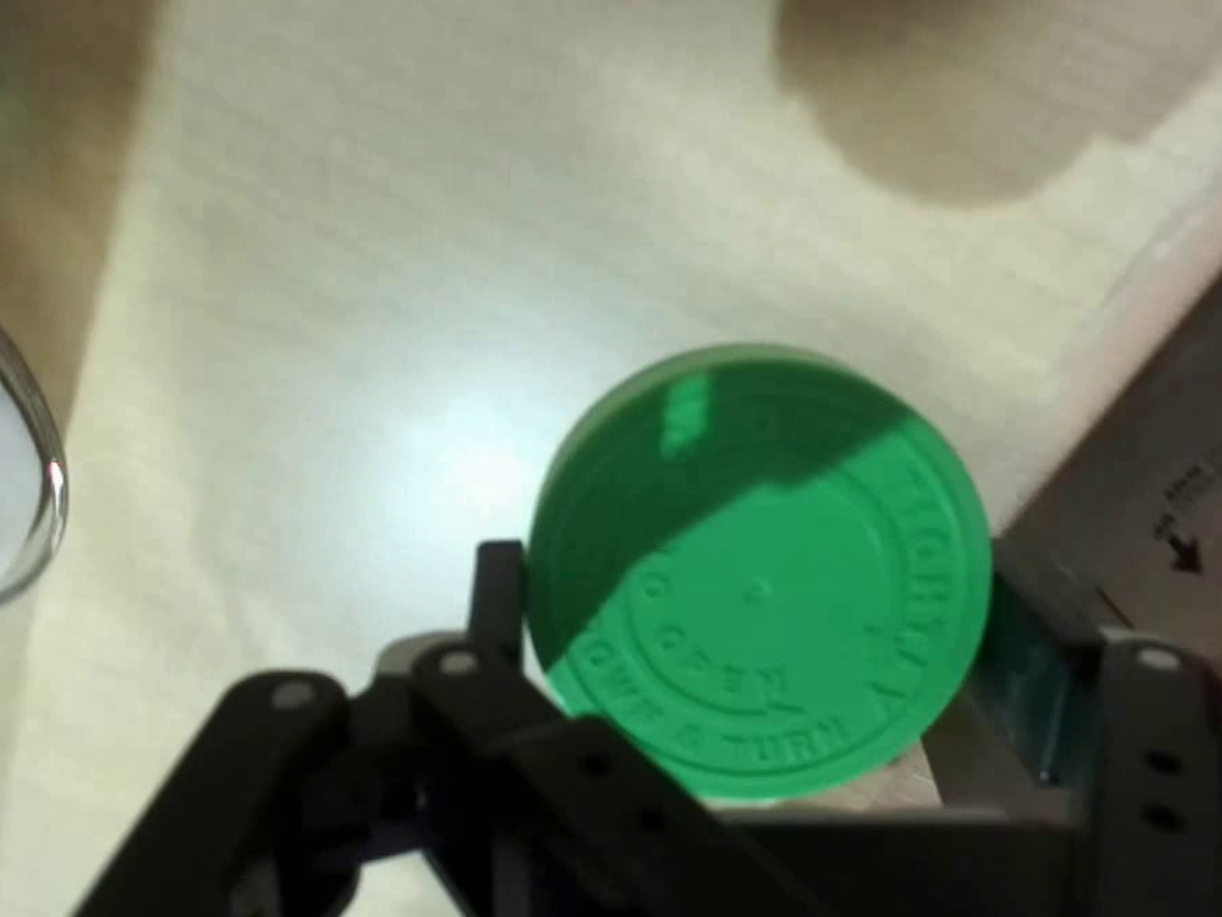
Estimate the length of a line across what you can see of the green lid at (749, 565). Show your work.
Actual size ≈ 7.2 cm
Endpoints: (564, 443), (951, 698)
Size in pixels = sqrt((951 - 564)^2 + (698 - 443)^2) = 463 px
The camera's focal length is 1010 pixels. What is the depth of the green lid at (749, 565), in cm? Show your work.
Depth = focal length * actual size / size in pixels = 1010 * 7.2 / 463 = 15.7 cm
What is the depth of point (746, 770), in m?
0.16
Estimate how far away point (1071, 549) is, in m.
0.32
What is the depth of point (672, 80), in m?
0.25
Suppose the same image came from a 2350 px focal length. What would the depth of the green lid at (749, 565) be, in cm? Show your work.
Depth = focal length * actual size / size in pixels = 2350 * 7.2 / 463 = 36.5 cm
